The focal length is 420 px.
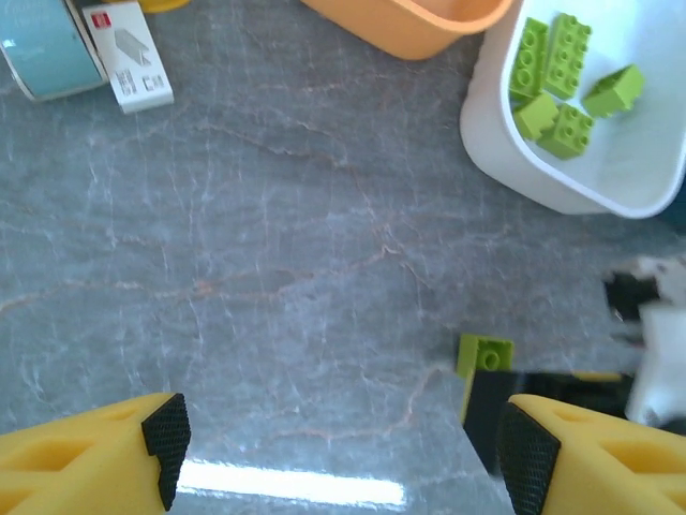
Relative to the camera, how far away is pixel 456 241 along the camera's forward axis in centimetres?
31.5

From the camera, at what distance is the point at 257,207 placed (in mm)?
270

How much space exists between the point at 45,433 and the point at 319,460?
23.4cm

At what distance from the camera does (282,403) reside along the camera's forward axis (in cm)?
27.0

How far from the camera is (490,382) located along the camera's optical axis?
230 mm

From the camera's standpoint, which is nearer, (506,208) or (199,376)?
(199,376)

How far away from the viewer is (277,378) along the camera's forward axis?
269mm

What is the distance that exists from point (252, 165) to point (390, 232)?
105 millimetres

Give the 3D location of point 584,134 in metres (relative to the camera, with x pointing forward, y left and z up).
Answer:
(0.327, -0.193, 0.097)

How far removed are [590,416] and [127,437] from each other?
82 millimetres

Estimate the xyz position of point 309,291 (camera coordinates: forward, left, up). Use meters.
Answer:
(0.278, 0.019, -0.022)

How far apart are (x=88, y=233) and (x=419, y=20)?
0.743ft

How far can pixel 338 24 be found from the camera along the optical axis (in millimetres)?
287

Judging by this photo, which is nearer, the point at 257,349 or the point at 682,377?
the point at 682,377

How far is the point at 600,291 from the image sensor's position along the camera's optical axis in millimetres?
359

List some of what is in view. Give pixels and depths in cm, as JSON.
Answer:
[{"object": "tape roll", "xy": [44, 55], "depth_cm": 19.8}, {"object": "white card", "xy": [129, 55], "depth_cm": 23.5}]

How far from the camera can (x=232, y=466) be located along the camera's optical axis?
0.259 meters

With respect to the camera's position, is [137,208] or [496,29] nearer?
[137,208]
